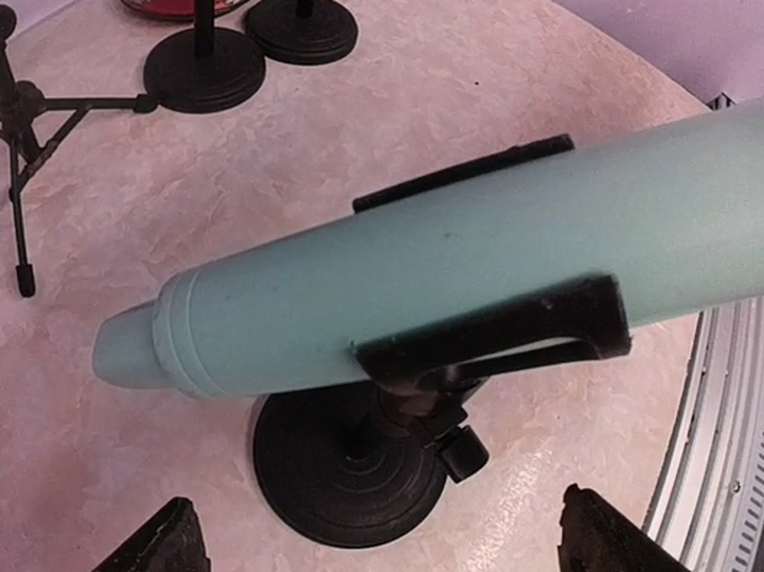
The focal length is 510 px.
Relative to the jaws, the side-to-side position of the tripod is 9.2 inches to the left.
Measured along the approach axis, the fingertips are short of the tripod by 8.8 inches.
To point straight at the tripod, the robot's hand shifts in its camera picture up.
